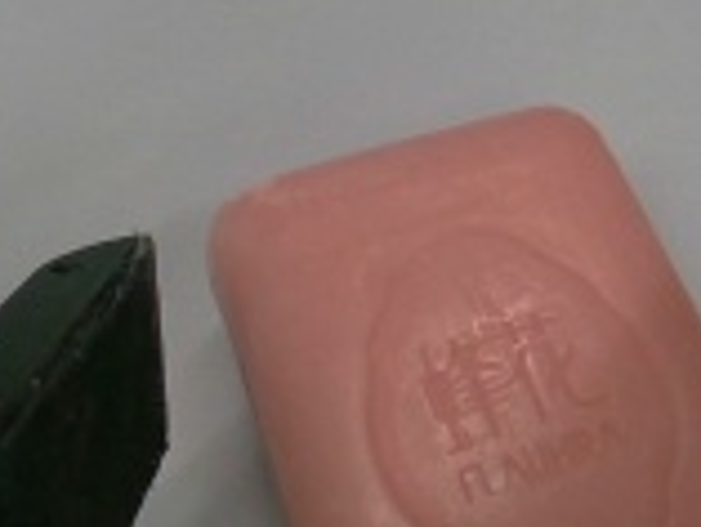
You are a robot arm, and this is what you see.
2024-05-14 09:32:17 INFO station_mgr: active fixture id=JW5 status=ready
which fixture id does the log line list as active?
The active fixture id is JW5.
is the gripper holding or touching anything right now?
no, nothing
Which is closer to where the photo was taken from, pixel column 261, row 73 or the pink soap bar at column 533, row 444?
pink soap bar at column 533, row 444
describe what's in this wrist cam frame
A pink rounded bar of soap with an embossed oval emblem and characters lies on a plain grey surface, with a dark gripper finger at the lower left.
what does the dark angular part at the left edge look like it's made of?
It looks like dark plastic or rubber, though the blur makes it hard to be certain.
Estimate depth: pixel column 82, row 381. Measure in cm. No need to be exact. Just the number.
8
Under 4 centimetres from the camera, pixel column 2, row 515? Yes or no?
no
